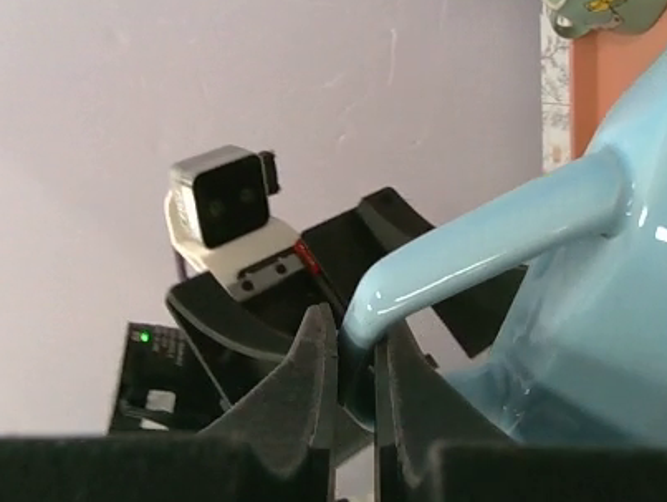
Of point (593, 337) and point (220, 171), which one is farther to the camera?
point (220, 171)

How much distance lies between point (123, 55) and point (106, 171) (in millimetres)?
118

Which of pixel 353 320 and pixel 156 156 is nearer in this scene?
pixel 353 320

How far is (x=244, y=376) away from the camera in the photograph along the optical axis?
27.4cm

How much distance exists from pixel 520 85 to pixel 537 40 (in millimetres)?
50

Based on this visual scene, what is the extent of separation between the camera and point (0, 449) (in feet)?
0.12

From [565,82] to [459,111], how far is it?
133 mm

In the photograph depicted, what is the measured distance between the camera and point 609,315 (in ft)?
0.35

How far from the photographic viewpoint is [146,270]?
2.357 feet

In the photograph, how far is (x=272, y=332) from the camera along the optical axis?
0.26 meters

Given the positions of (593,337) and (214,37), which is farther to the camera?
(214,37)

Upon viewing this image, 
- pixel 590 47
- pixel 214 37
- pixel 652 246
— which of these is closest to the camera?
pixel 652 246

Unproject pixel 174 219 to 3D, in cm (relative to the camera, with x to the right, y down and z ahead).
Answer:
(-8.1, -1.6, 33.7)

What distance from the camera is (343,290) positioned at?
318 mm

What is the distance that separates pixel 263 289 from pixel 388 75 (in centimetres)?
43.4

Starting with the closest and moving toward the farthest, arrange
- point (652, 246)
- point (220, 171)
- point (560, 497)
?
1. point (560, 497)
2. point (652, 246)
3. point (220, 171)

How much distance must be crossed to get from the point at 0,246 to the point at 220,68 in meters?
0.29

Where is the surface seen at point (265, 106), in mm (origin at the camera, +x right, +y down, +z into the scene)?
(-70, -150, 679)

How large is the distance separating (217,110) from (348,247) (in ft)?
1.28

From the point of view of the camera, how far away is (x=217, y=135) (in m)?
0.68

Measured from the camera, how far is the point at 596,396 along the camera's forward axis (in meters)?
0.11

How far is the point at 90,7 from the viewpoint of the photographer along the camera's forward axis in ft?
2.06

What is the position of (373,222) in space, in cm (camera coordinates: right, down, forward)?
(2.1, -1.5, 33.7)
